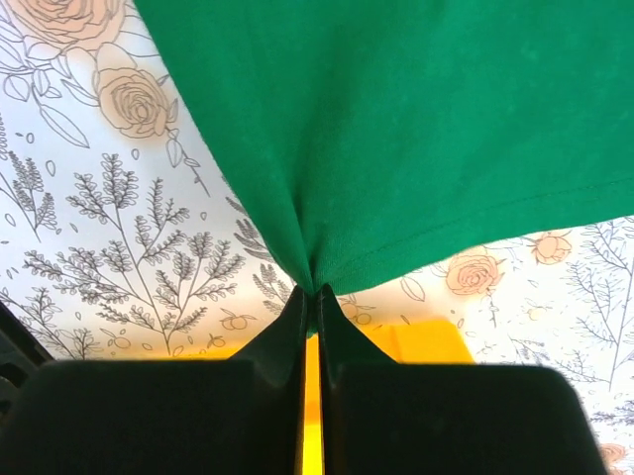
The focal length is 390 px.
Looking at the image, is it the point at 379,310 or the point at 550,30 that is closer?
the point at 550,30

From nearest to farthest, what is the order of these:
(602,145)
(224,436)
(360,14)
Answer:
(224,436) → (360,14) → (602,145)

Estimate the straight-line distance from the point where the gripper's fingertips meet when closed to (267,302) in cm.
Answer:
6.3

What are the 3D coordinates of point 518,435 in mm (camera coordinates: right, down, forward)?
(16, 15, 30)

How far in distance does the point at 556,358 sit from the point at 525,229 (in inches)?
4.40

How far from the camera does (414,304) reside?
20.9 cm

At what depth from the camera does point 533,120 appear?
5.91 inches

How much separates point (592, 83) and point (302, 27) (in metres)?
0.109

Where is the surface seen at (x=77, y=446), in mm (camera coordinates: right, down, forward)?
(-19, 16, 30)

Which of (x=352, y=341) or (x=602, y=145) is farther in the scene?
(x=602, y=145)

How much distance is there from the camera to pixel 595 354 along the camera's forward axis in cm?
23.7

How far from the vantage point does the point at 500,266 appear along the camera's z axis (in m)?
0.196

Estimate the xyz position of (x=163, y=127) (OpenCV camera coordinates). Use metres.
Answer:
(-0.060, -0.045, 0.152)

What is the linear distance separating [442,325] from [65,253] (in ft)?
0.641

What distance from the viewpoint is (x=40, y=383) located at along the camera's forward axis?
0.033 meters

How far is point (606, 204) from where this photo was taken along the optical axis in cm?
17.0

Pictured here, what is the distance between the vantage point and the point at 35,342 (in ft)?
0.720

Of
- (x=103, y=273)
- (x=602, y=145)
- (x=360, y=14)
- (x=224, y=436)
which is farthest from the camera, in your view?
(x=103, y=273)

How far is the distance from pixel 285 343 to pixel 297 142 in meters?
0.086

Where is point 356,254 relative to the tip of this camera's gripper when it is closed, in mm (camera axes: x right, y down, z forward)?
(18, -14, 18)

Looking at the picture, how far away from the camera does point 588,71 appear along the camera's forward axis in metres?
0.141

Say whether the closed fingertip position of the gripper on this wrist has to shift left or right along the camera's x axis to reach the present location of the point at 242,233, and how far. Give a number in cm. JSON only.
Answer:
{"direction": "left", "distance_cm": 3.3}

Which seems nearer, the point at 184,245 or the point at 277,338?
the point at 277,338

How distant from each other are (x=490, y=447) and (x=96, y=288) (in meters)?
0.210

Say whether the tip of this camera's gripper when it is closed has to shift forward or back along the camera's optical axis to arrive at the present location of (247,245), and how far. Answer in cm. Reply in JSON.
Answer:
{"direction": "forward", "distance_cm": 3.6}

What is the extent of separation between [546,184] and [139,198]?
0.175 metres

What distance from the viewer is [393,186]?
15.7cm
